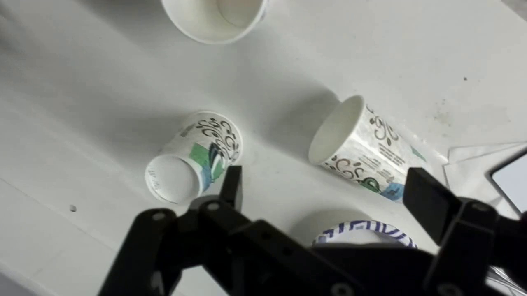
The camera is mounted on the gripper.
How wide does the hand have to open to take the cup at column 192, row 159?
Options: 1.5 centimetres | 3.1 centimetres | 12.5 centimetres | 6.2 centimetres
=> 6.2 centimetres
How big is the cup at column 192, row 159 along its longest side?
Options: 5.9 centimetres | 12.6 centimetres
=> 12.6 centimetres
